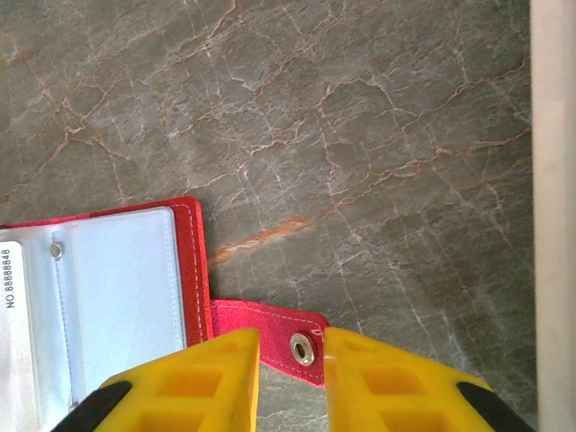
Which side of the printed number would you tap to send it toward the middle of the picture, right or left?
left
Suppose two grippers wait at opposite side edges of the image. Which one, right or left, has the longer reach to the printed number?
right
